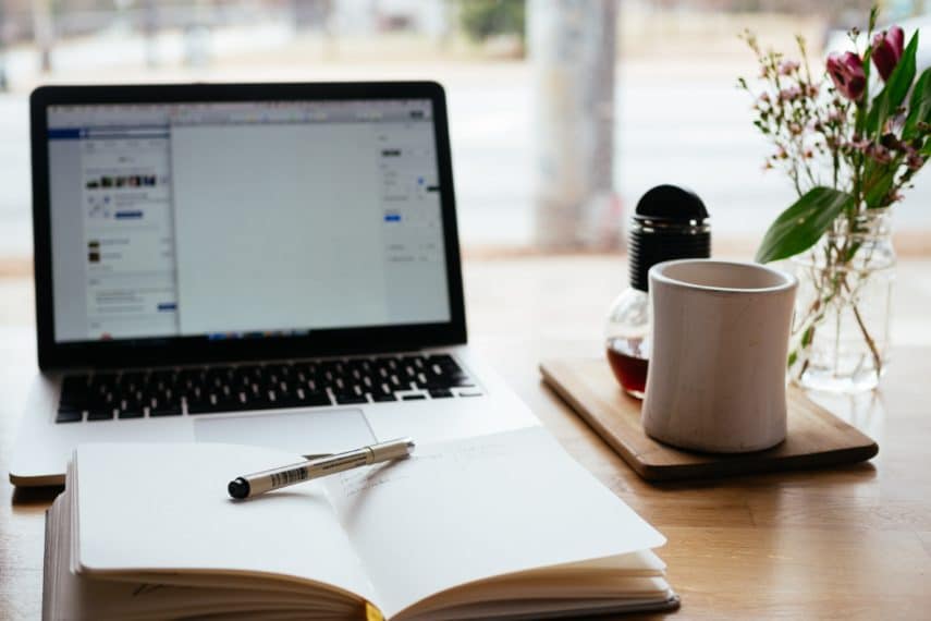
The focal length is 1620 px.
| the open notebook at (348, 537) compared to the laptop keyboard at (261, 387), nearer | open notebook |
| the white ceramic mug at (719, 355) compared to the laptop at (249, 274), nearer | white ceramic mug |
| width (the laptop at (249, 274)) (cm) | 28 |
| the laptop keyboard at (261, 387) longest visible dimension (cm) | 26 |
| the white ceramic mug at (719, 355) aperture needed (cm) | 7 |
